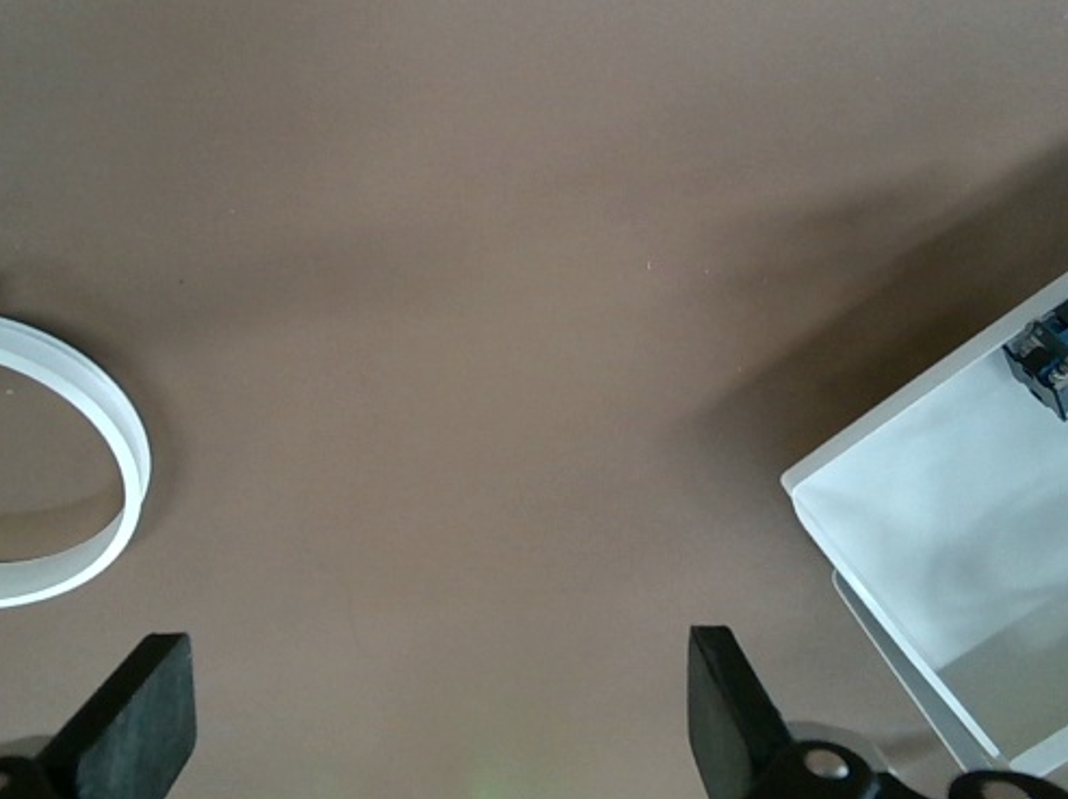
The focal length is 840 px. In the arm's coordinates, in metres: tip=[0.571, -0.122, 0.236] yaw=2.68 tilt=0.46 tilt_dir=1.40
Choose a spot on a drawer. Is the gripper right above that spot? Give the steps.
Drawer: at (926, 496)
Where the gripper would land: (395, 201)
Offset right in the image ≈ 0.293 m
Offset up in the image ≈ -0.197 m
Image right, in the arm's axes = (cos(yaw), sin(yaw)) = (cos(2.68), sin(2.68)) = (-0.895, 0.445)
Image up, in the arm's axes = (-sin(yaw), cos(yaw)) = (-0.445, -0.895)
Move = offset right × image right + offset up × image up = 0.293 × (-0.895, 0.445) + (-0.197) × (-0.445, -0.895) = (-0.175, 0.307) m
Goal = tip + move = (0.571, -0.122) + (-0.175, 0.307) = (0.396, 0.185) m
Distance to move = √((-0.175)² + 0.307²) = 0.353 m
Lined up (within 0.02 m)? 0.353 ≥ 0.02, so no
